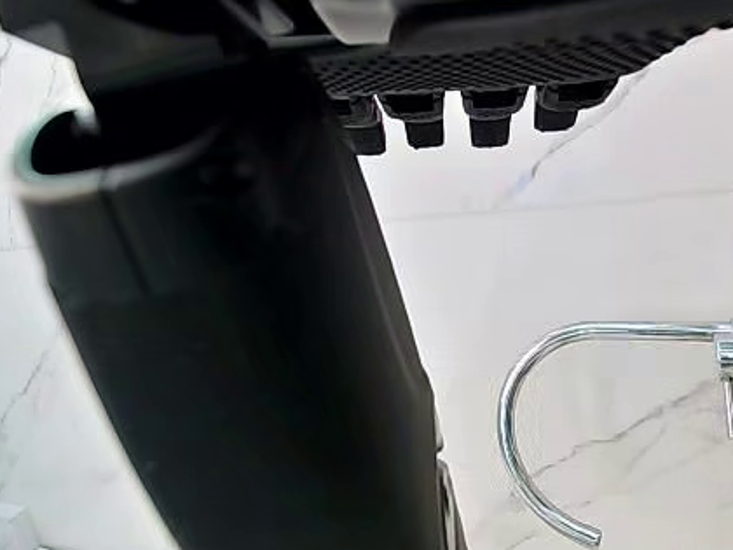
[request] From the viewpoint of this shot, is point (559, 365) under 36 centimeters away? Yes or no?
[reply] no
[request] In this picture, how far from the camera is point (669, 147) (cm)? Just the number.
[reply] 52.5
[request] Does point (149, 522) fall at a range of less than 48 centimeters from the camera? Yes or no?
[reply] no
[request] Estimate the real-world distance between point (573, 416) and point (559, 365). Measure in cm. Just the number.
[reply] 7.4
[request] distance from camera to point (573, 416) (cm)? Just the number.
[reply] 67.4
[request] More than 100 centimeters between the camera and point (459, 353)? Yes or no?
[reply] no
